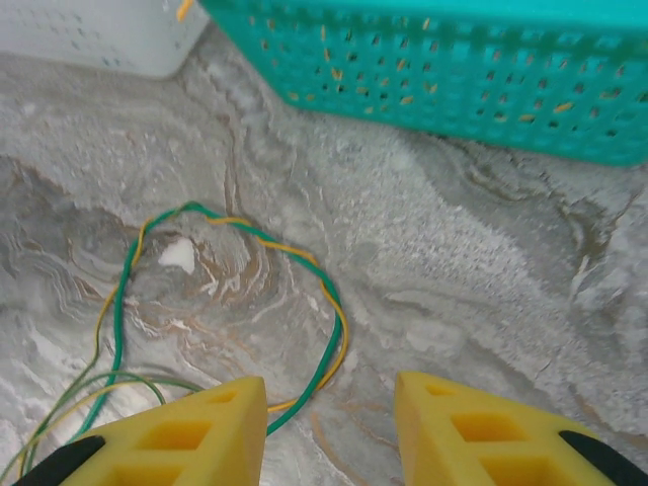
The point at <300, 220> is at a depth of 20.4 centimetres.
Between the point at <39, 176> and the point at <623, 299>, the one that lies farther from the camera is the point at <39, 176>.
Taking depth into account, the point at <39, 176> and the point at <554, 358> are 29.9 centimetres apart.
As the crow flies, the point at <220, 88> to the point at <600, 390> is 25.5 centimetres.
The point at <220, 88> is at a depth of 25.3 centimetres.
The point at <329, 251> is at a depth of 19.4 centimetres.
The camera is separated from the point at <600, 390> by 15.2 centimetres.
